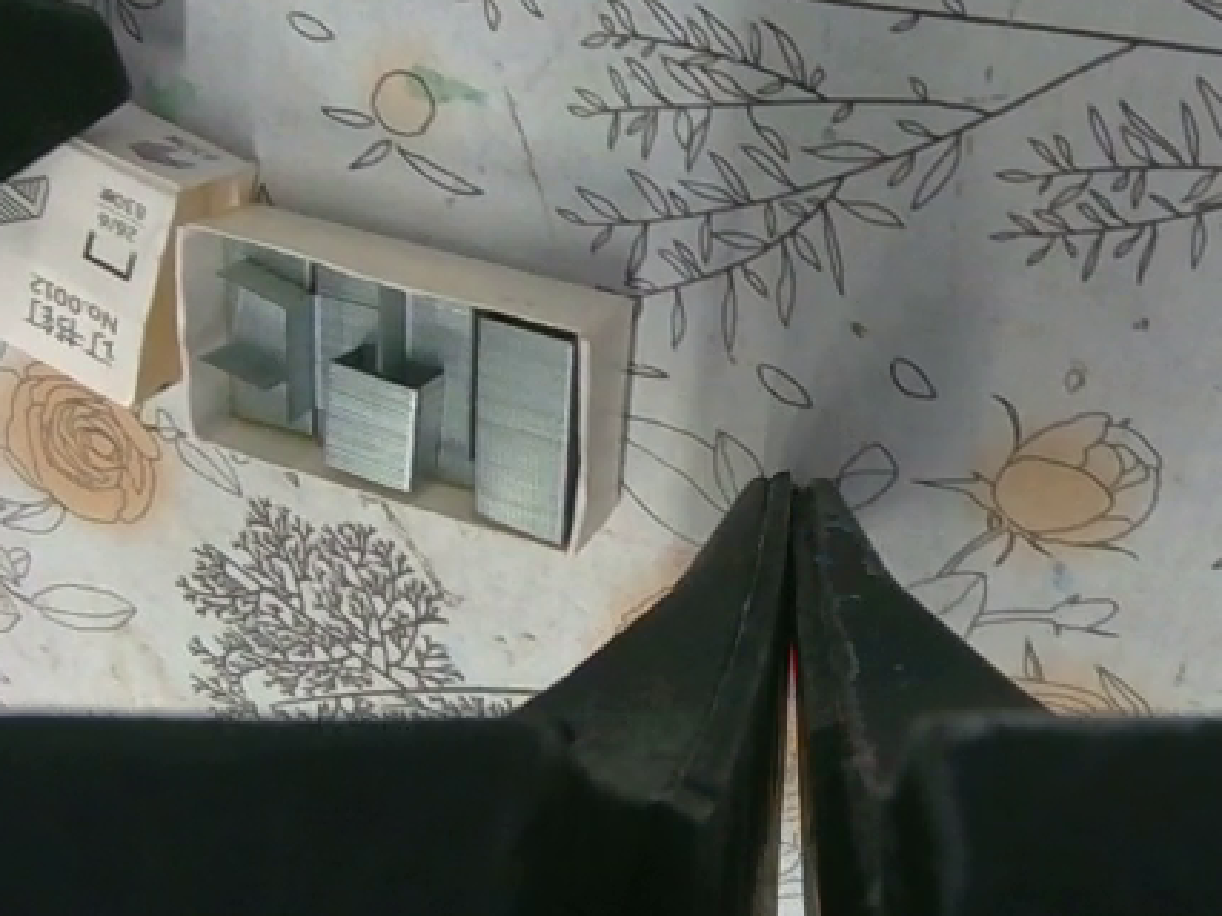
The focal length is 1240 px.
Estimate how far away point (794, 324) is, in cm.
14.5
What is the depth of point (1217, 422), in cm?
13.5
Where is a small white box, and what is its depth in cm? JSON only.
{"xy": [41, 261], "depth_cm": 15.1}
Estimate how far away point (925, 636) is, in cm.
9.5
